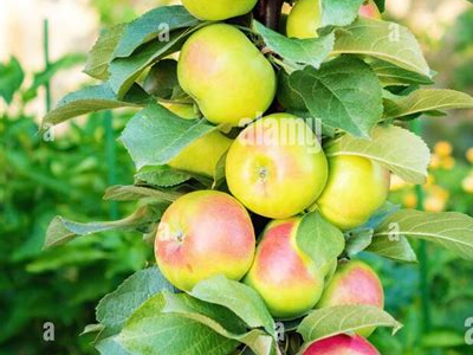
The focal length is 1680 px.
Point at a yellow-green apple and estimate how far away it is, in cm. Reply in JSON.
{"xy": [226, 75], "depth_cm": 116.5}
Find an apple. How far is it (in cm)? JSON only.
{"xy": [277, 166], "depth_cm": 116.2}
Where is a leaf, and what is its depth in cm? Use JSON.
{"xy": [440, 232], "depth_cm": 125.4}
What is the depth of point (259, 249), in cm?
119.9
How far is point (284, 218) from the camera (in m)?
1.204
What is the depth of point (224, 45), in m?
1.173
